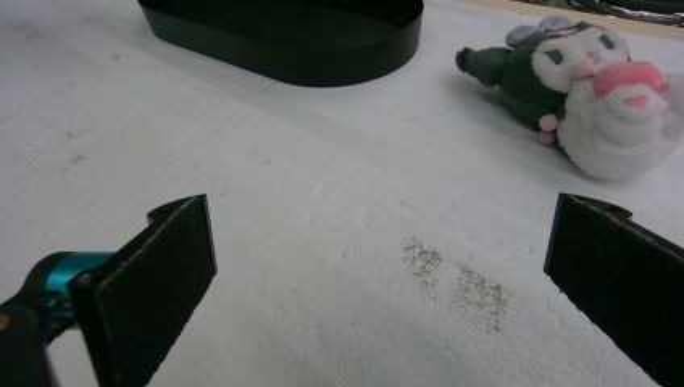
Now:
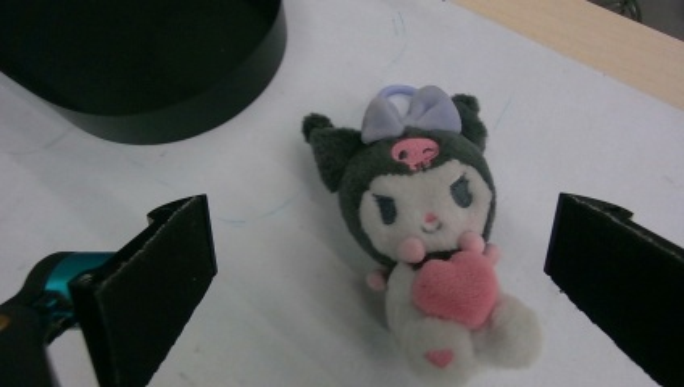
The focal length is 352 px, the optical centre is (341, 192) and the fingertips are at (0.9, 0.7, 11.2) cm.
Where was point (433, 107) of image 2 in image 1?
[559, 22]
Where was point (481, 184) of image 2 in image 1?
[617, 38]
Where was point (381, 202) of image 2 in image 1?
[549, 54]
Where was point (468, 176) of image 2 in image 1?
[607, 34]
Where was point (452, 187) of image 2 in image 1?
[599, 38]
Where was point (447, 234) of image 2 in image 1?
[604, 63]
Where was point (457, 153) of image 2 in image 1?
[593, 26]
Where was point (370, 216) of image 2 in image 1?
[543, 63]
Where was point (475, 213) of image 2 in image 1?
[619, 53]
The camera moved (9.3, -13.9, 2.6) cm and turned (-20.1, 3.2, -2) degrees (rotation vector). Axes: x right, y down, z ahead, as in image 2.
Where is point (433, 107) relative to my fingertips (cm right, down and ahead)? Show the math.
Match in image 1: (559, 22)
Lens distortion: small
With the camera's turn undone = (559, 22) rotated by (20.1, -3.2, 2) degrees = (598, -148)
Disparity in y = -148 - 107 = -255 px
Pixels from centre = -148 - 192 = -340 px
Depth = (focal length * move down - pixels from centre * move ahead) / disparity = (352 * (-13.9) - (-340) * 2.6) / (-255) = (-4892.8 - (-884)) / (-255) = -4008.8 / (-255) = 15.7 cm
Right of the camera = (x - centre x) * depth / focal length = (433 - 341) * 15.7 / 352 = 4.1 cm
Down from the camera = (y - centre y) * depth / focal length = (107 - 192) * 15.7 / 352 = -3.8 cm
From the fingertips = (right, down, depth) - fingertips = (4.1, -3.8, 15.7) - (0.9, 0.7, 11.2) = (3.2, -4.5, 4.5) cm
Between the fingers? no
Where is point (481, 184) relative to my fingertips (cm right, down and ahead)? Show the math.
Match in image 1: (617, 38)
Lens distortion: small
With the camera's turn undone = (617, 38) rotated by (20.1, -3.2, 2) degrees = (658, -118)
Disparity in y = -118 - 184 = -302 px
Pixels from centre = -118 - 192 = -310 px
Depth = (focal length * move down - pixels from centre * move ahead) / disparity = (352 * (-13.9) - (-310) * 2.6) / (-302) = (-4892.8 - (-806)) / (-302) = -4086.8 / (-302) = 13.5 cm
Right of the camera = (x - centre x) * depth / focal length = (481 - 341) * 13.5 / 352 = 5.4 cm
Down from the camera = (y - centre y) * depth / focal length = (184 - 192) * 13.5 / 352 = -0.3 cm
From the fingertips = (right, down, depth) - fingertips = (5.4, -0.3, 13.5) - (0.9, 0.7, 11.2) = (4.5, -1.0, 2.3) cm
Between the fingers? no
